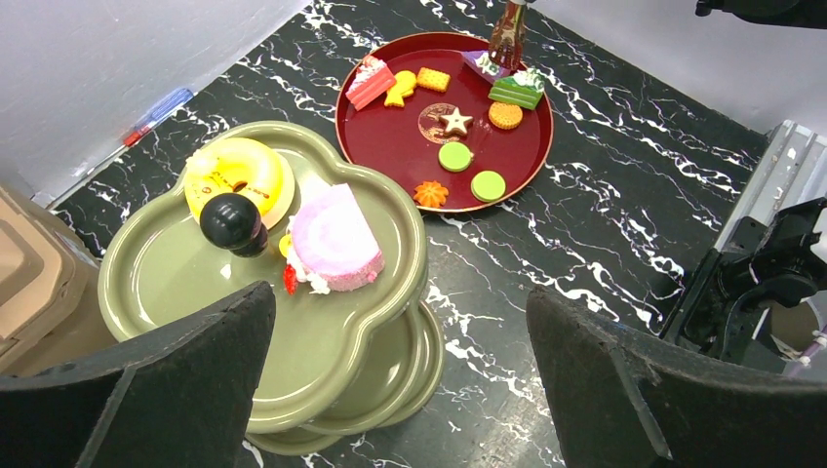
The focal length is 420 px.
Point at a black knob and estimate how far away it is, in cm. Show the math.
Pixel: (233, 229)
Opposite edges: (225, 249), (247, 199)
Size in pixels = sqrt((247 - 225)^2 + (249 - 199)^2) = 55 px
Real size: about 2.7 cm
Depth = focal length * real size / size in pixels = 420 * 2.7 / 55 = 20.6 cm
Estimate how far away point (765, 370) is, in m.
0.490
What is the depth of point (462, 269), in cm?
53.2
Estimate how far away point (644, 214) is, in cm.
56.4
